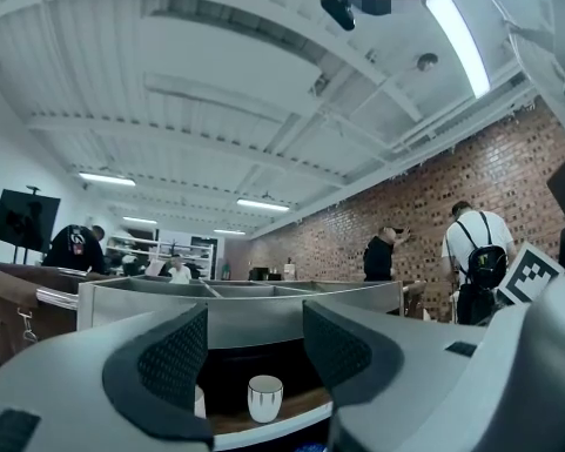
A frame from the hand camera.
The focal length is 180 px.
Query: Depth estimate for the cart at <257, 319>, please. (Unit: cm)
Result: 28 cm
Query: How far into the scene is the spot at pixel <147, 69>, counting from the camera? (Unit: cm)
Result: 92 cm
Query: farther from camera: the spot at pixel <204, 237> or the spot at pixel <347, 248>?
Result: the spot at pixel <204, 237>
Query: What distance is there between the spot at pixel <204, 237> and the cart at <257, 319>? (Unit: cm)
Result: 469 cm
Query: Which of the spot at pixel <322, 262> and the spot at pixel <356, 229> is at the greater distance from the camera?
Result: the spot at pixel <322, 262>
